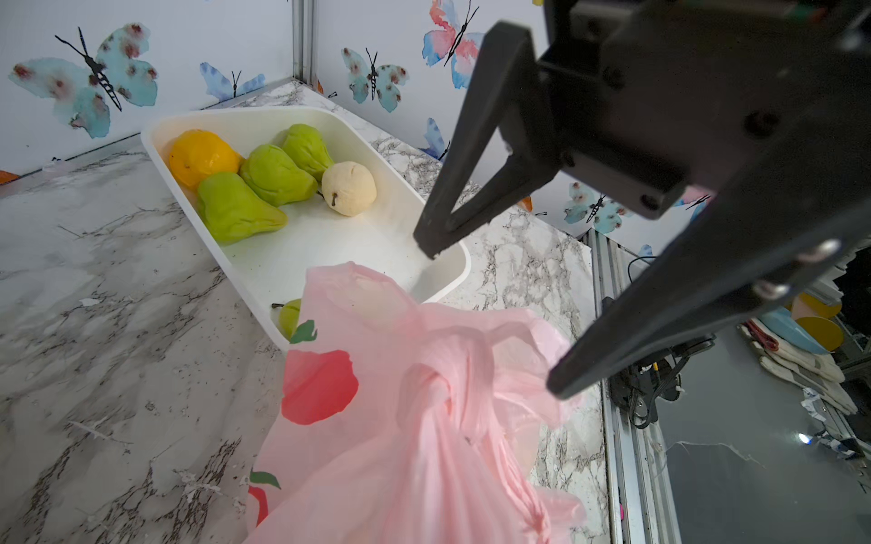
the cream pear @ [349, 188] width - 7.3 centimeters
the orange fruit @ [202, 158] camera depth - 34.2 centimeters
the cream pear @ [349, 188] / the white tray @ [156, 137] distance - 20.4 centimeters
